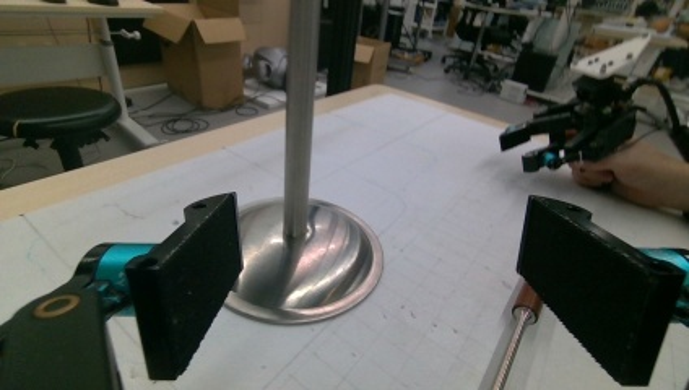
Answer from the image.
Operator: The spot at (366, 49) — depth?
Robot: Around 259.7 centimeters.
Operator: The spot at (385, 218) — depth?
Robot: Around 35.2 centimeters.
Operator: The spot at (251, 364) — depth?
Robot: Around 20.8 centimeters.
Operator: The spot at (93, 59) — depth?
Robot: Around 156.3 centimeters.
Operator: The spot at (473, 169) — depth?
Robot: Around 47.2 centimeters.
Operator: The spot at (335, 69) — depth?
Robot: Around 151.1 centimeters.
